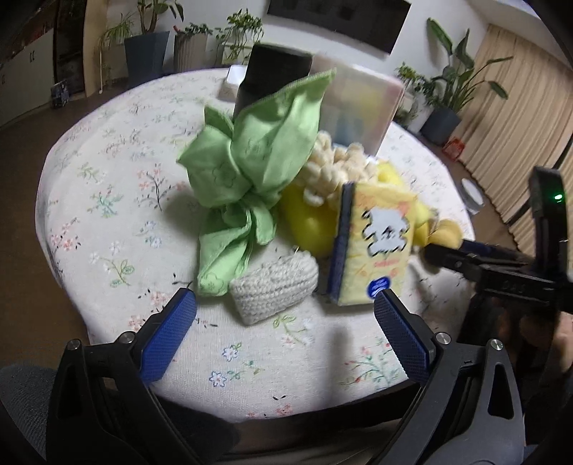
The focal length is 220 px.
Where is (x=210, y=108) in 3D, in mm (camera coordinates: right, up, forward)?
(-49, 80, 126)

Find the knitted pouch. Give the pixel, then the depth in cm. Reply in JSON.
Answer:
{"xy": [274, 290], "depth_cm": 11.6}

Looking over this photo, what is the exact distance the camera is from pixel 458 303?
16.4 centimetres

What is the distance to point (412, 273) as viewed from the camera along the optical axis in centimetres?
17.6

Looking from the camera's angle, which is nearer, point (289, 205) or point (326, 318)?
point (326, 318)

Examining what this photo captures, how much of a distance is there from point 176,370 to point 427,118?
289.7 cm

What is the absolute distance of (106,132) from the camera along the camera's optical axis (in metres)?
0.200

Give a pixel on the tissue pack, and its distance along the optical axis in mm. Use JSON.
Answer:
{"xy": [372, 250], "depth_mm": 124}

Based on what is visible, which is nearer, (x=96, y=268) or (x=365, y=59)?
(x=96, y=268)

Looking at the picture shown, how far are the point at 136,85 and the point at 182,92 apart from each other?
1.801m

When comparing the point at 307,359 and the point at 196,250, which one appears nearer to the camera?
the point at 307,359

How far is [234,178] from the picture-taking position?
0.118 meters

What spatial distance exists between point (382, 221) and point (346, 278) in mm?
41

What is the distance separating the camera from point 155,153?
19.4 cm

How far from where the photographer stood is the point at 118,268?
0.384ft

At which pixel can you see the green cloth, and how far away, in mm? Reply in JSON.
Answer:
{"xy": [251, 161], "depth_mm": 113}

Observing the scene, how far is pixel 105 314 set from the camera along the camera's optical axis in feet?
0.313

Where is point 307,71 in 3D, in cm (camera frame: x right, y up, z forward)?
(2.6, 17.2, 19.6)

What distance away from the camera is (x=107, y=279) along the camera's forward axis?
11.0 centimetres

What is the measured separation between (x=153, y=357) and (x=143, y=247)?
3.69 inches
